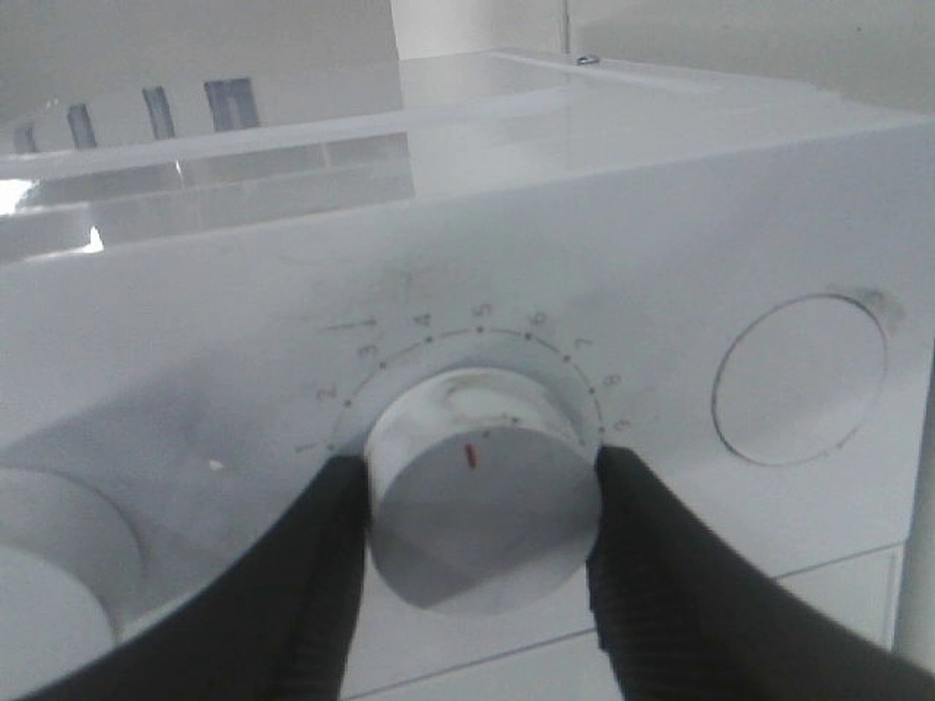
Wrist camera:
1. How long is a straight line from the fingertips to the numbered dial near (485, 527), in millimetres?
Something like 14 millimetres.
